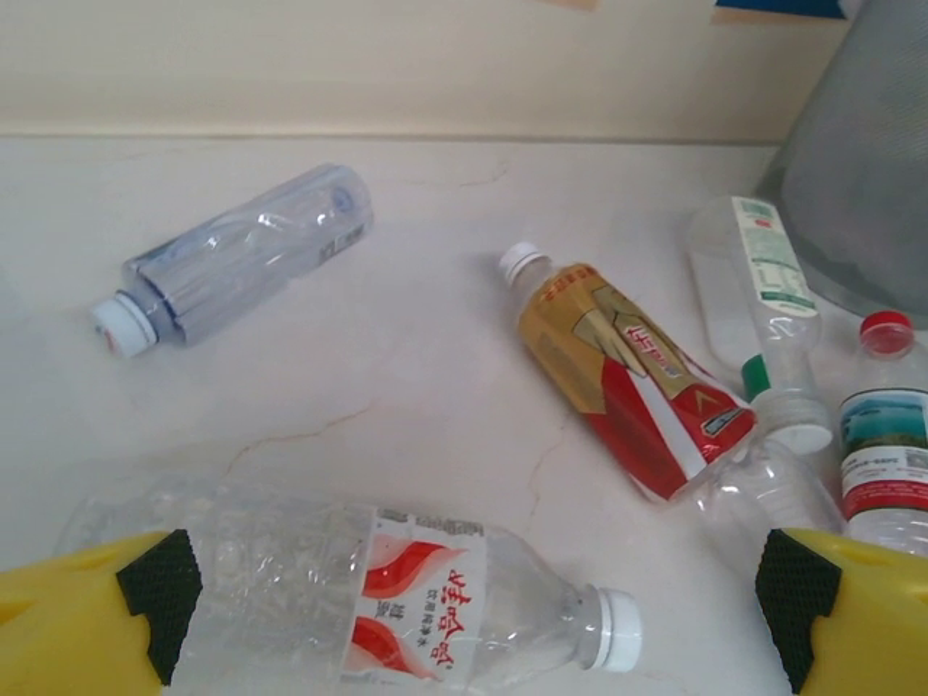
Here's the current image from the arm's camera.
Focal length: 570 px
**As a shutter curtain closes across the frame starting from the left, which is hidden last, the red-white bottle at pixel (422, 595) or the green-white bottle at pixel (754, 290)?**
The green-white bottle.

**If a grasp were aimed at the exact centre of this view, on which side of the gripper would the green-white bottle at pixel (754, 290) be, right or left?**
Right.

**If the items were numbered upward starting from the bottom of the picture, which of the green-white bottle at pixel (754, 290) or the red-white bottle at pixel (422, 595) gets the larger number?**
The green-white bottle.

